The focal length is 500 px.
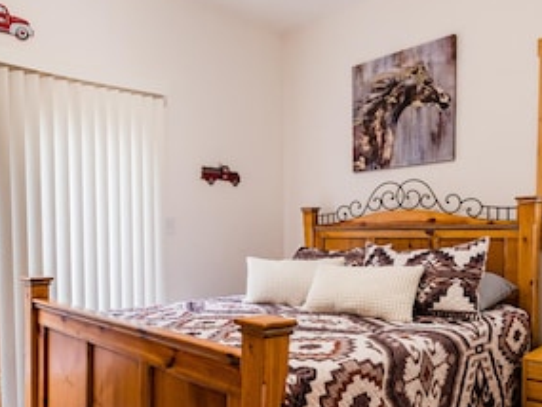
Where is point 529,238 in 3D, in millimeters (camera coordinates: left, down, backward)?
(-1464, 218, -2903)

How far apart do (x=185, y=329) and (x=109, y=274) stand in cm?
130

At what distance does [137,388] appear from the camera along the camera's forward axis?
1.71 meters

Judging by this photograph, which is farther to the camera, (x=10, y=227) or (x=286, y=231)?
(x=286, y=231)

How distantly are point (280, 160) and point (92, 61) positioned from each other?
183 cm

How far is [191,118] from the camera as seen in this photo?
385 centimetres

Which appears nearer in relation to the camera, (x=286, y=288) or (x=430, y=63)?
(x=286, y=288)

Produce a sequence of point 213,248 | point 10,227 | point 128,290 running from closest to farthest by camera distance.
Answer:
1. point 10,227
2. point 128,290
3. point 213,248

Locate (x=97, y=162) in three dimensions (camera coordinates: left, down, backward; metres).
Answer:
(1.13, -0.25, -3.25)

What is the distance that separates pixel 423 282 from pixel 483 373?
22.4 inches

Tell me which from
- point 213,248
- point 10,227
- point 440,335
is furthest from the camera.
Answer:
point 213,248

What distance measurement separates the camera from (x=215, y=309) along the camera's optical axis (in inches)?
111

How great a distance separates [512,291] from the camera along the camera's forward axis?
2.91 metres

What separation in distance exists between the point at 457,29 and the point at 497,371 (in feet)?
7.21

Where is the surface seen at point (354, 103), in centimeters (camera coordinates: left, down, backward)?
(-63, -74, -397)

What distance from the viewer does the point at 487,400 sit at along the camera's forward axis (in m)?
2.35

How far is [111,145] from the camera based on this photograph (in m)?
3.32

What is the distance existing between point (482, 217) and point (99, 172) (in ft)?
8.13

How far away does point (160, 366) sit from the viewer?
1.59 meters

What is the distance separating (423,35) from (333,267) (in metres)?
1.83

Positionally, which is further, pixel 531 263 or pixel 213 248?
pixel 213 248

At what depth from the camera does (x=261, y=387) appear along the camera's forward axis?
122 cm

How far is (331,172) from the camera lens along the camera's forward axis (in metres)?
4.15
